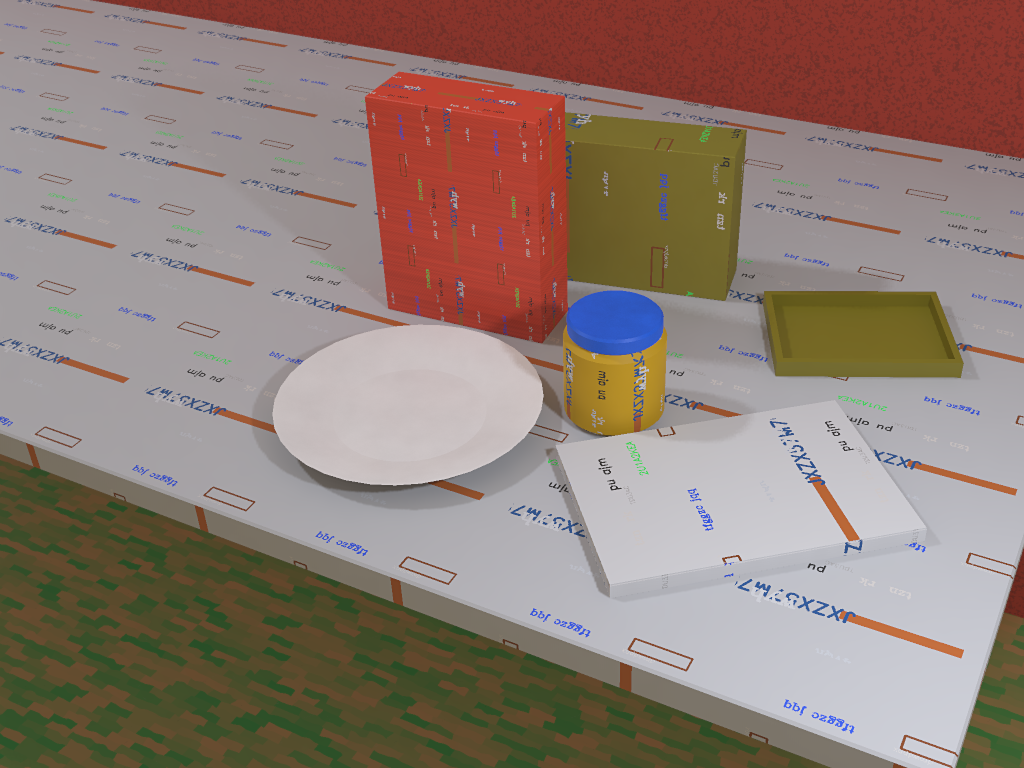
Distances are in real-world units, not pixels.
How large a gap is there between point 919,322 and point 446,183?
0.452 metres

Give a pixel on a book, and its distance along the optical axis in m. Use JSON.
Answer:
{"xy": [732, 497], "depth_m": 0.969}

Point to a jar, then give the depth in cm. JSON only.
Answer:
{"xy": [614, 363], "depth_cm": 100.7}

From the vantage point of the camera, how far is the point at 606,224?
1.212 m

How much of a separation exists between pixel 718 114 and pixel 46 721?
1182 mm

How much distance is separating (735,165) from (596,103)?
1.666 ft

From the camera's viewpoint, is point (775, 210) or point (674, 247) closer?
point (674, 247)

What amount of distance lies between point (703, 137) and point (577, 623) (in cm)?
50.0

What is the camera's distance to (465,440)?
3.454 ft

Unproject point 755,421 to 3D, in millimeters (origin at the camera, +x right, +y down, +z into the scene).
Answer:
(200, 31, 1045)

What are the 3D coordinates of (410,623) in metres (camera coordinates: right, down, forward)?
(-0.145, 0.342, 1.821)

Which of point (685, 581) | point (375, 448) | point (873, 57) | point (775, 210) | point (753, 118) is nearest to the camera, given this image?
point (685, 581)

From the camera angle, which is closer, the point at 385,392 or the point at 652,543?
the point at 652,543

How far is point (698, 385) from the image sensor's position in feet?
3.643

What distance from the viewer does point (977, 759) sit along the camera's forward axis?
5.233 feet

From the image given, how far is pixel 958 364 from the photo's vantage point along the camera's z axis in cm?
109.7

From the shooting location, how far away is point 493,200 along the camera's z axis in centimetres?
110.7

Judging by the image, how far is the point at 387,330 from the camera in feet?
3.821

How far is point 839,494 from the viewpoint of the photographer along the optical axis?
96.7 centimetres
